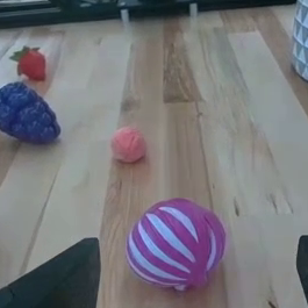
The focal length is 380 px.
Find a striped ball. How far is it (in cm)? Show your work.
Pixel: (177, 244)
Endpoints: (134, 223), (216, 264)
Apparent size = sqrt((216 - 134)**2 + (264 - 223)**2) = 92 px
Physical size ~ 4.8 cm
Distance = focal length * physical size / apparent size = 380 * 4.8 / 92 = 19.8 cm
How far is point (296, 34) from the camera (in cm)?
38.7
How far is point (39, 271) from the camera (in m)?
0.08
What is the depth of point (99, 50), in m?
0.51
